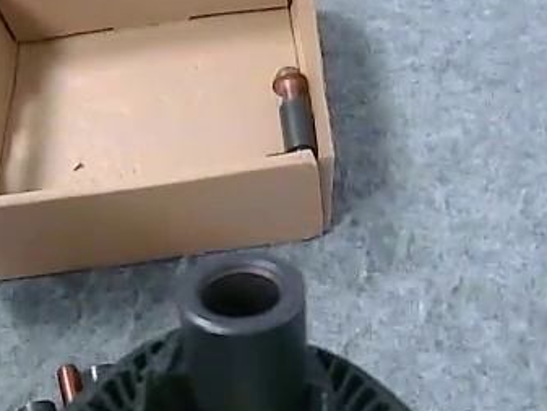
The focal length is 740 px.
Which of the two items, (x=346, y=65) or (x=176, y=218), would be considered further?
(x=346, y=65)

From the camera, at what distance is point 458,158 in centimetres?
40.0

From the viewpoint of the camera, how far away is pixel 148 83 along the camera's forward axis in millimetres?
459

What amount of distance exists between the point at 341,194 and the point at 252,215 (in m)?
0.061

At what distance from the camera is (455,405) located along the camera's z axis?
32.5cm

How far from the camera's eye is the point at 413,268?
0.367 meters

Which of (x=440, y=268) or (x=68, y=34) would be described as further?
(x=68, y=34)

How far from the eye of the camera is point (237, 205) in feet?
1.154

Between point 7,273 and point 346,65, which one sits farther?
point 346,65

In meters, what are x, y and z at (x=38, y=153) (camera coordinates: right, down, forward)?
(-0.138, -0.030, 0.439)

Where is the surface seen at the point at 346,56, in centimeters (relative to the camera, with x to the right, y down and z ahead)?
(4.5, -9.1, 45.3)

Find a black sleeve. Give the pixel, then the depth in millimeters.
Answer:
[245,367], 113 millimeters

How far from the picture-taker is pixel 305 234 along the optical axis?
37.9cm

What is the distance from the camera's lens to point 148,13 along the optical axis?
475 mm

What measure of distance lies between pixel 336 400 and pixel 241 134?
0.321 meters

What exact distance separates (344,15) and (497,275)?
0.202 m

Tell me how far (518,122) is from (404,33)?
0.311ft

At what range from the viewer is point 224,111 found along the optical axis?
438mm
